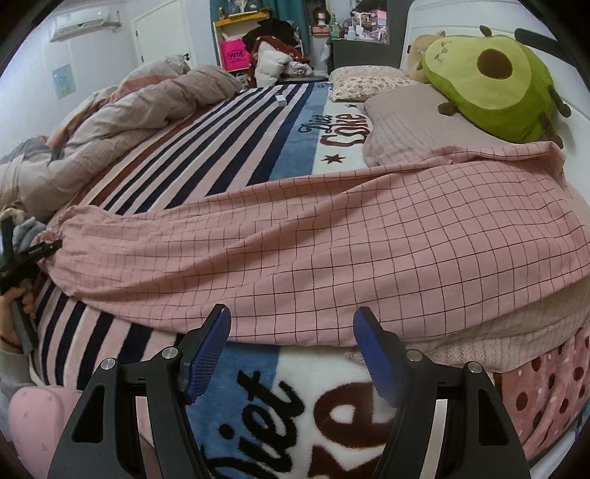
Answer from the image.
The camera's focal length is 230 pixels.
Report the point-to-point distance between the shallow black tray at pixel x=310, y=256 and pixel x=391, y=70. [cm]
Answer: I can't find the shallow black tray in this picture.
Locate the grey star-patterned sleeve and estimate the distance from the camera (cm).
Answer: I'd need a view that shows the grey star-patterned sleeve, and this one doesn't.
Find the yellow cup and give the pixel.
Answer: This image doesn't seem to have a yellow cup in it.
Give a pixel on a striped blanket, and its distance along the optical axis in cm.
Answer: x=206, y=147, 48.8cm
